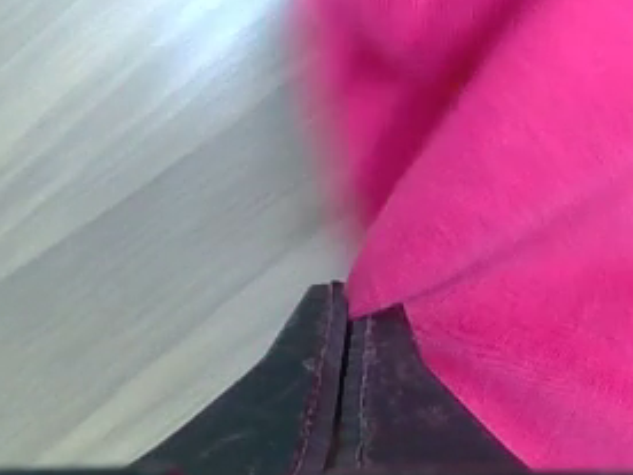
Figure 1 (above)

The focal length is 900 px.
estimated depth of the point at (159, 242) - 177mm.
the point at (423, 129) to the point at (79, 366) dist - 88mm.
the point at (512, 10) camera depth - 146mm.
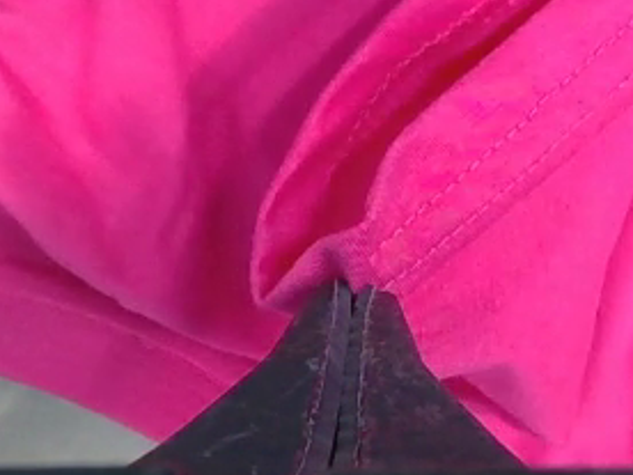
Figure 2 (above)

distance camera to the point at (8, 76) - 181mm.
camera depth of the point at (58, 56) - 185mm.
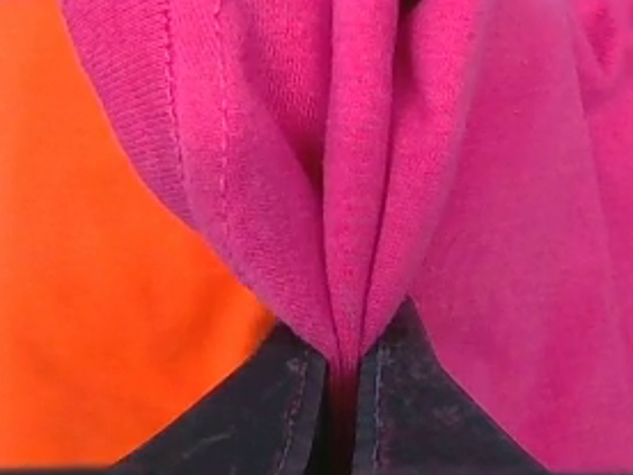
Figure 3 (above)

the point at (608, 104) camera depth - 246mm.
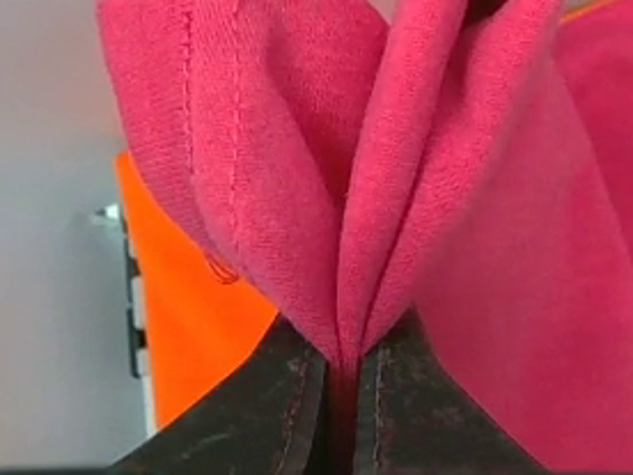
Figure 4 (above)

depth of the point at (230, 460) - 79mm.
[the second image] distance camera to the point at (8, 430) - 213mm.
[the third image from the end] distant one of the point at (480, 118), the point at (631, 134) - The point at (631, 134).
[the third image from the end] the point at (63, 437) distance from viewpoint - 215mm.
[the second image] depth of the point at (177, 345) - 201mm.
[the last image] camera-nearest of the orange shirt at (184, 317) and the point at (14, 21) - The point at (14, 21).
